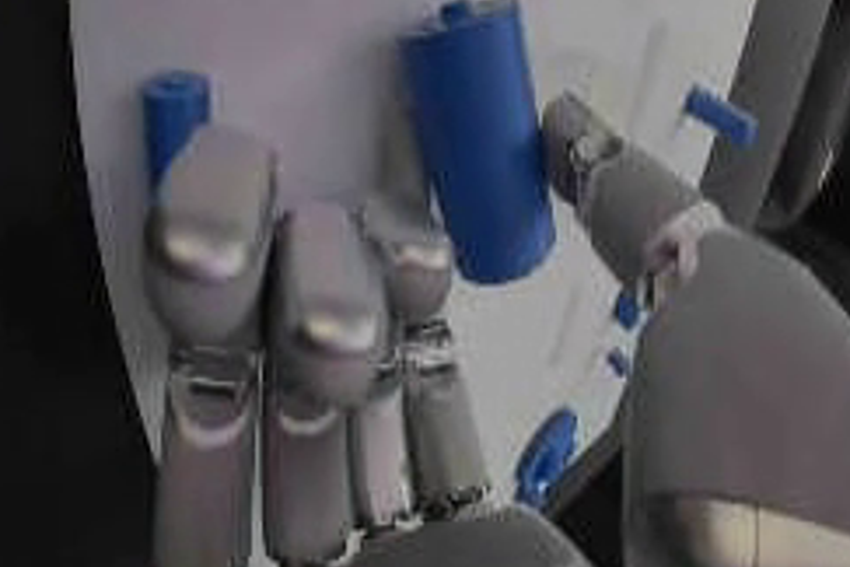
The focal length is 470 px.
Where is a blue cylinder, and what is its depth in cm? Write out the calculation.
Pixel: (477, 134)
Endpoints: (421, 152), (538, 134)
Size in the image = √((538 − 421)² + (152 − 134)²) = 118 px
Actual size ≈ 3.2 cm
Distance = focal length × actual size ÷ size in the image = 470 × 3.2 ÷ 118 = 12.7 cm
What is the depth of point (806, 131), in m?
1.308
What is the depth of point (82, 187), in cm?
7.9
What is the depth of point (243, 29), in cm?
9.1
